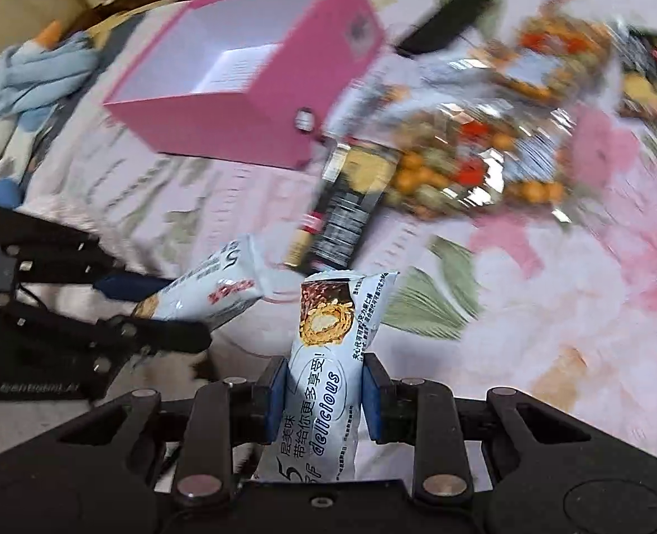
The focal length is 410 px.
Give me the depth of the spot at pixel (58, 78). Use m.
0.864

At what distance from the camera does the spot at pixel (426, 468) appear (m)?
0.062

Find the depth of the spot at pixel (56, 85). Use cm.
86.3

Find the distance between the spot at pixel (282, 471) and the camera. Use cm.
12.7

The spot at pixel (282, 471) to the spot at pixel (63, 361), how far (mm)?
111

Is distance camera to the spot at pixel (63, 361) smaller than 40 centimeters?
Yes

